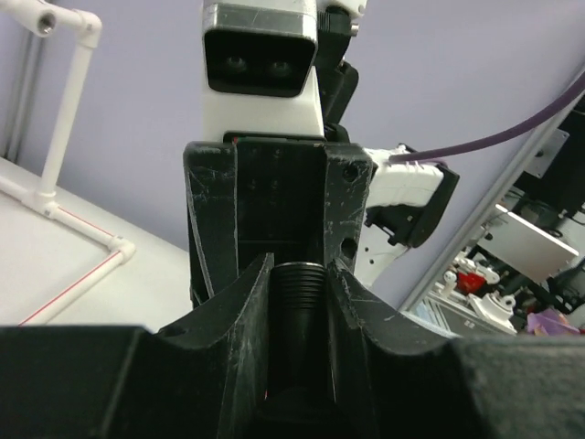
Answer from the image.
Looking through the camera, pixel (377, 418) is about 6.1 cm away.
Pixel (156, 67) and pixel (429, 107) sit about 58.9 cm from each other.
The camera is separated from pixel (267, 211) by 17.3 cm.
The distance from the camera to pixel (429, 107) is 75.3 cm.
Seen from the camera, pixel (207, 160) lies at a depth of 14.5 cm.
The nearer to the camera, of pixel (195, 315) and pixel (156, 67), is pixel (195, 315).
